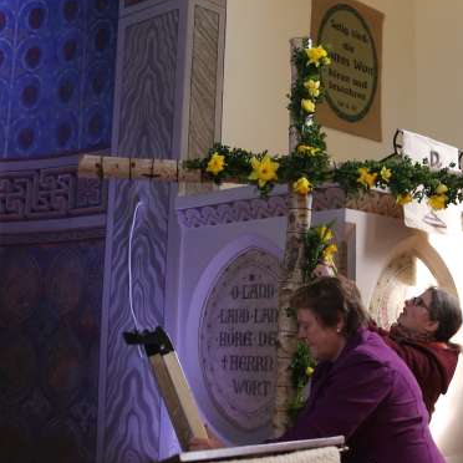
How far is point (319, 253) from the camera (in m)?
4.219
